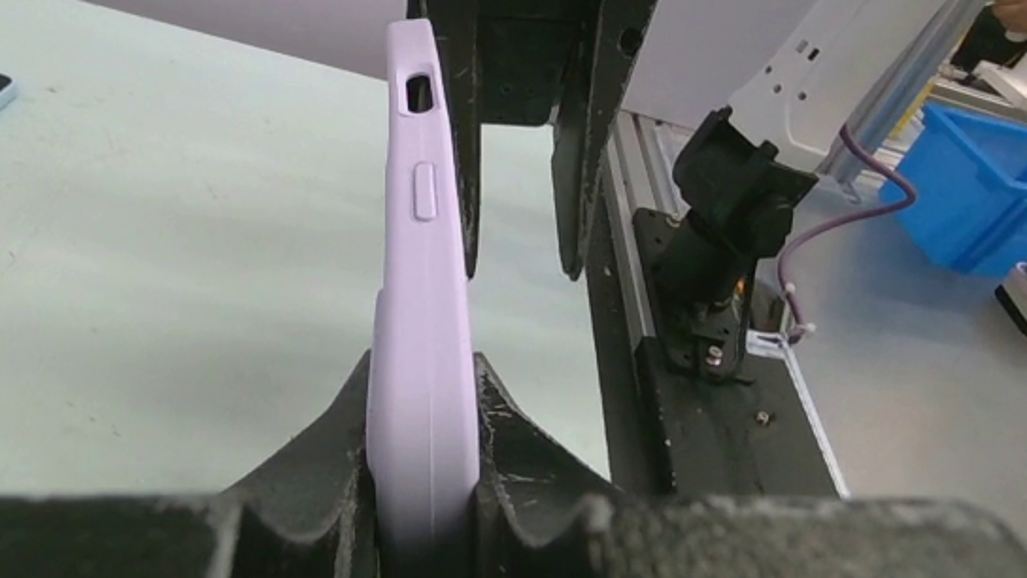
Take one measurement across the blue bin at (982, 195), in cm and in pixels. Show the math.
True span ≈ 17.1 cm
Edges: (965, 112), (965, 272)
Span in pixels = 272 − 112 = 160 px
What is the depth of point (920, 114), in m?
0.79
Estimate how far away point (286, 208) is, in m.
0.57
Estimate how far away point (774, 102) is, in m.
0.49
